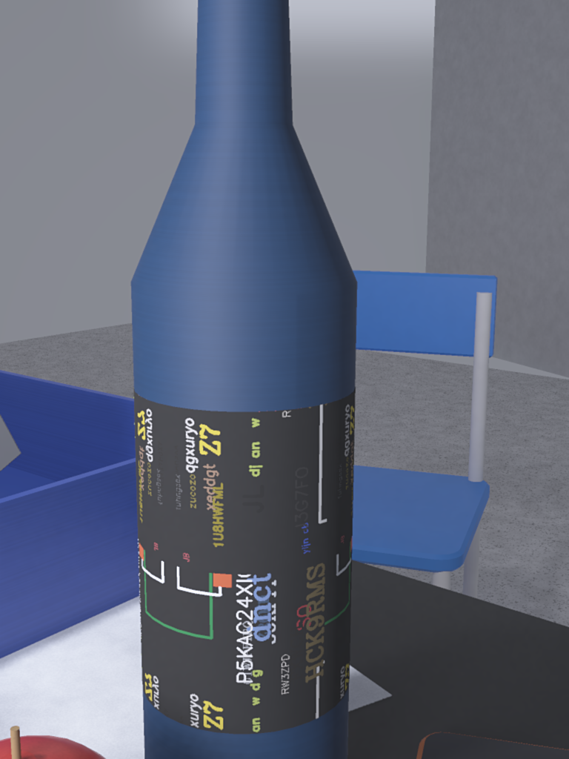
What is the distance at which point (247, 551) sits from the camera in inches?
12.14

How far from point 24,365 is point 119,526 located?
16.055 feet

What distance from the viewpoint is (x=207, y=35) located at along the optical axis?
30.2 centimetres

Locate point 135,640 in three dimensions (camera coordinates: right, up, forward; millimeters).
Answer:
(-72, -126, 470)

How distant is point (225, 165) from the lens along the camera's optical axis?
0.299m

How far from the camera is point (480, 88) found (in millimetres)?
5398

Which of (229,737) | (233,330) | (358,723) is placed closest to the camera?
(233,330)

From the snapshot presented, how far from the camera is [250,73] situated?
0.299 m

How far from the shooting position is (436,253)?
5.908 m

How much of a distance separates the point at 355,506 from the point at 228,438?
1431 millimetres

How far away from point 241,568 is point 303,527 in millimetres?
23

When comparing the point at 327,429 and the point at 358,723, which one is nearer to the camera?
the point at 327,429

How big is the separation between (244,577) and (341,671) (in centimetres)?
5.9

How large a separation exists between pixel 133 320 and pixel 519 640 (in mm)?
268

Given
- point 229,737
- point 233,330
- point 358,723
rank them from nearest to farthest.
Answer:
point 233,330 → point 229,737 → point 358,723

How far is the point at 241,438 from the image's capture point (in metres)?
0.300

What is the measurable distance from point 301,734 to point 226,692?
3.2 cm

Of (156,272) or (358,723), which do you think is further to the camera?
(358,723)

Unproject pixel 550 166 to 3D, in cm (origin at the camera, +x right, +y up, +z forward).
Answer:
(135.6, 108.8, 496.1)

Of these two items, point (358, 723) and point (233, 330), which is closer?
point (233, 330)

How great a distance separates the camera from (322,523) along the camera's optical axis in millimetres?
317

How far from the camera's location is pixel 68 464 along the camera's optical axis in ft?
2.252

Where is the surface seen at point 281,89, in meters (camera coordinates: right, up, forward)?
(-0.001, 0.091, 0.306)
